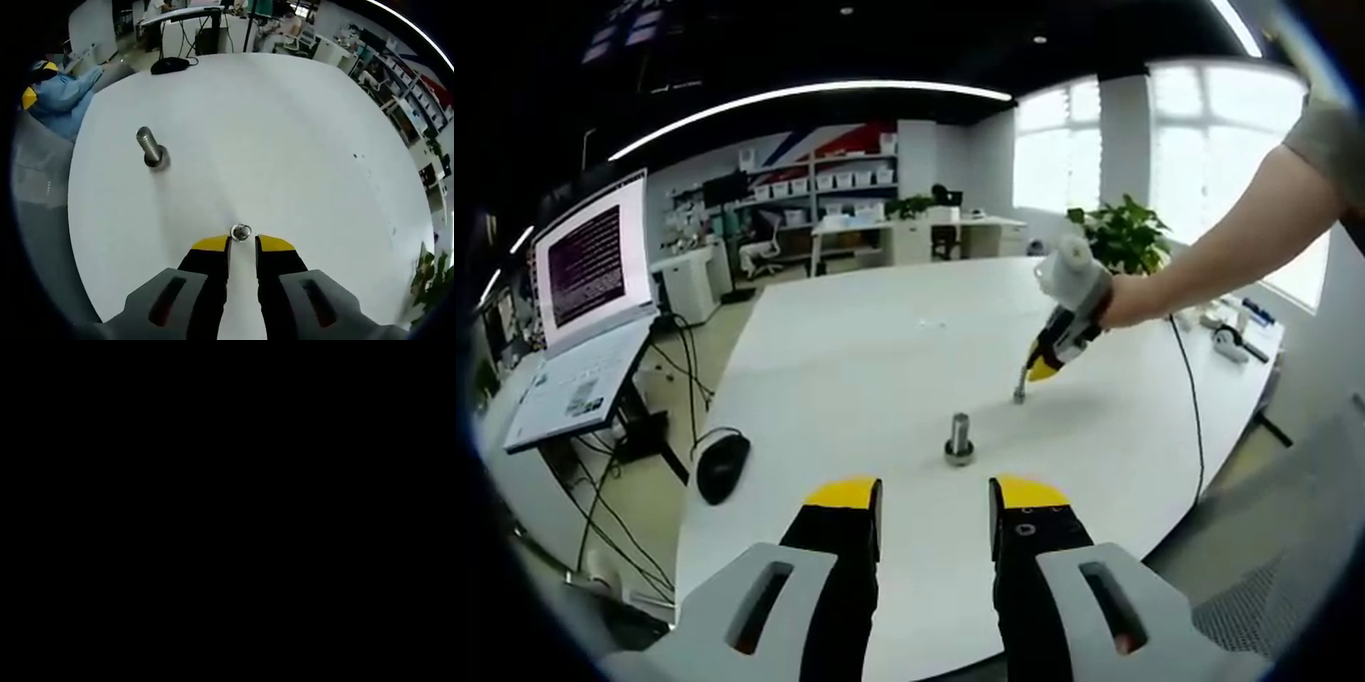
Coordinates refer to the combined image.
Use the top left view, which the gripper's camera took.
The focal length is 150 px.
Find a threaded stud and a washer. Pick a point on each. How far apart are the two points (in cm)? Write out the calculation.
Threaded stud: at (149, 146), depth ≈ 15.2 cm
Washer: at (240, 232), depth ≈ 16.5 cm
Gap in the image plane ≈ 14.6 cm
Depth gap = 16.5 - 15.2 = 1.3 cm
Straight-line distance = √(gap in the image plane² + depth gap²) = √(14.6² + 1.3²) = 14.7 cm
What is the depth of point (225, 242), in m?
0.09
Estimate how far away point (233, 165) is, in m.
0.21
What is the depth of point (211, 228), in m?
0.17
